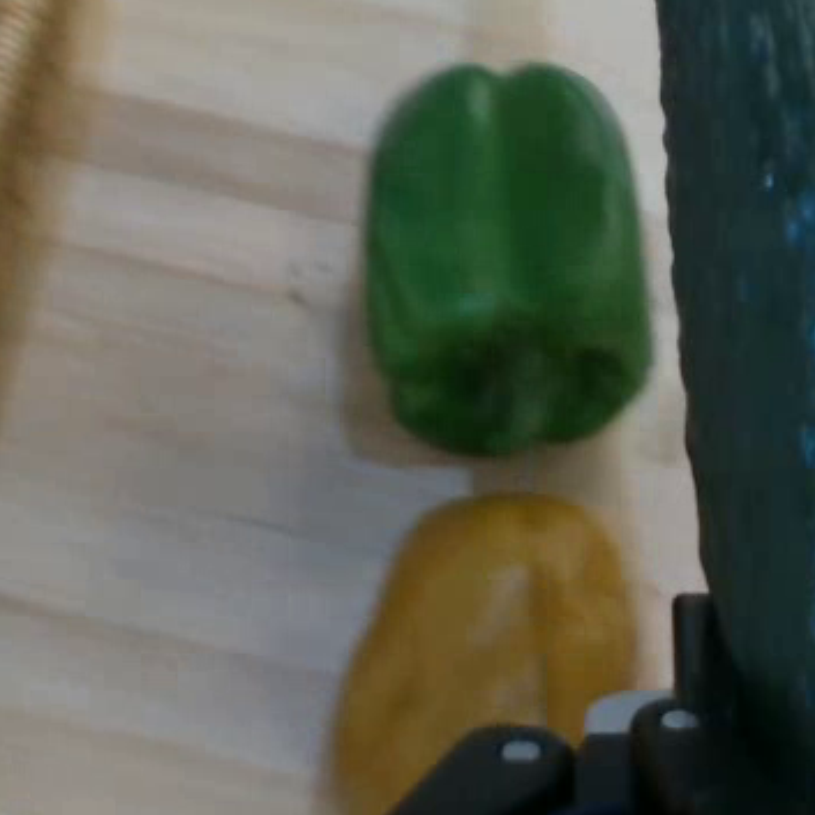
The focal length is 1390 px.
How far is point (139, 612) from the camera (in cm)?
32.8
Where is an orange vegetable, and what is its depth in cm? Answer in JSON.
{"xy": [504, 622], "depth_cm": 27.7}
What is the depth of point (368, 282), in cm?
30.3
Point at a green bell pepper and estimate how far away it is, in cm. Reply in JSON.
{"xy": [509, 315], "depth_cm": 29.6}
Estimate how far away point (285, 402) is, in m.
0.350
